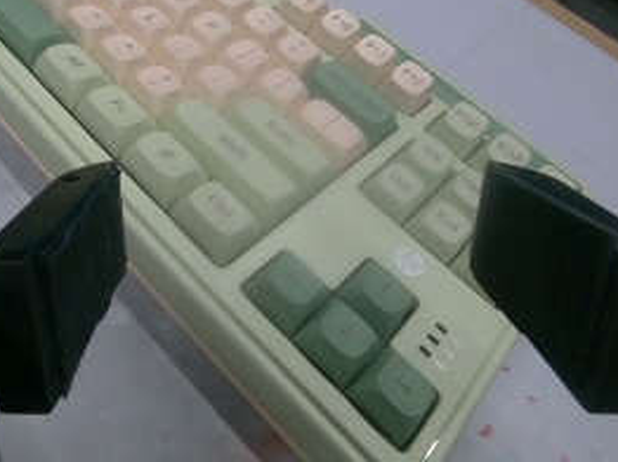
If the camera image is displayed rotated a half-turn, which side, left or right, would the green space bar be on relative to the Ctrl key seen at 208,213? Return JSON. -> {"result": "right"}
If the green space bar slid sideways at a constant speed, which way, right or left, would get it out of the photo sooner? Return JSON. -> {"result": "left"}
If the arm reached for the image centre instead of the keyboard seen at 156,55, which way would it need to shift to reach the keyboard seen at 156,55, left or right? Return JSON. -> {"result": "left"}
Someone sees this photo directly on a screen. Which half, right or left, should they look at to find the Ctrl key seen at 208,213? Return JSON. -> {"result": "left"}
